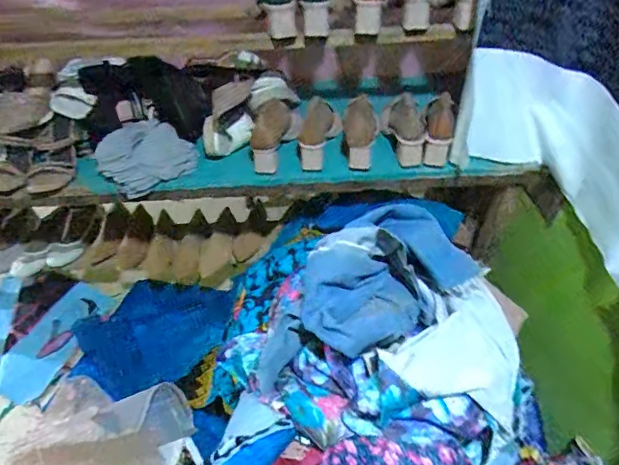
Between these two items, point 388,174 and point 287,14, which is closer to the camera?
point 287,14

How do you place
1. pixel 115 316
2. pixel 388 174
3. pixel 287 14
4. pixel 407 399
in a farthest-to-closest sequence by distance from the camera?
pixel 115 316, pixel 388 174, pixel 287 14, pixel 407 399

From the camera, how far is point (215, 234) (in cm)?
141.3

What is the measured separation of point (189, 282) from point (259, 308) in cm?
63.9

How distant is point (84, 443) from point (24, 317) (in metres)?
0.582

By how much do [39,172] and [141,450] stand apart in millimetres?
698

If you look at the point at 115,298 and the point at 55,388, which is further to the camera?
the point at 115,298

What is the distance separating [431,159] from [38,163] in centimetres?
84.2

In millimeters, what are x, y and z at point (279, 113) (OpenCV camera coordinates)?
(-66, -266, 1051)

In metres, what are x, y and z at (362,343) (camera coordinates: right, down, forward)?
(0.066, 0.138, 0.583)

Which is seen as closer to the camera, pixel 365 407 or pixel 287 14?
pixel 365 407

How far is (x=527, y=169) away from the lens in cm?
100.6

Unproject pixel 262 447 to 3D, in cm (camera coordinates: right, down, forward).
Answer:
(-6.3, 28.9, 63.0)

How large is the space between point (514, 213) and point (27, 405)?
1349 mm

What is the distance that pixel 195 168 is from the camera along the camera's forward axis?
1.004 meters

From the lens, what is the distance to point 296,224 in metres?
1.202

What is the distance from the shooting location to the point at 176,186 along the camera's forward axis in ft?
3.276

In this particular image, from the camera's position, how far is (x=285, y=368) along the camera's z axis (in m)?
0.671

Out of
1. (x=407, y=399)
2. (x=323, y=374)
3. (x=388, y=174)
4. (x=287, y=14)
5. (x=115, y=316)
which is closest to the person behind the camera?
(x=407, y=399)

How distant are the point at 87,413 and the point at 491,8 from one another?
1.236 m

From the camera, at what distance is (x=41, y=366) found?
4.441ft

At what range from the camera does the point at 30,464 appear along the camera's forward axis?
1104mm

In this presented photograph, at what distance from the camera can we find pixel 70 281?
5.053 ft
